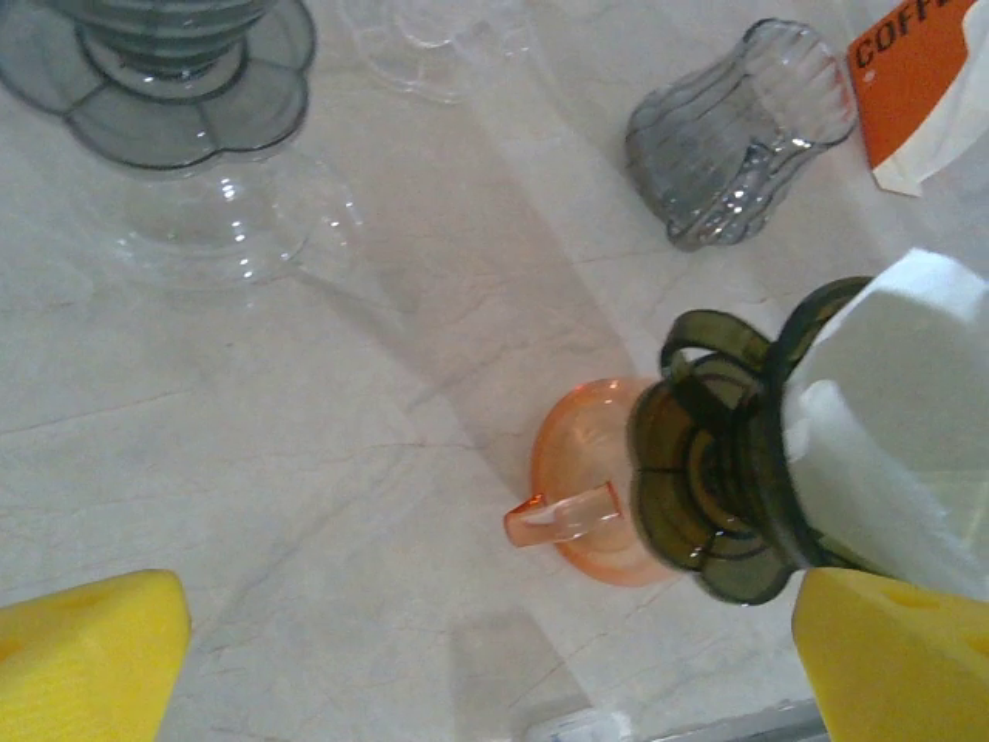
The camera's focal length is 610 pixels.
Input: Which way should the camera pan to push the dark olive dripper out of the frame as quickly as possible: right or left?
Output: left
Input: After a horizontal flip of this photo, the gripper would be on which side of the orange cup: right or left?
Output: right
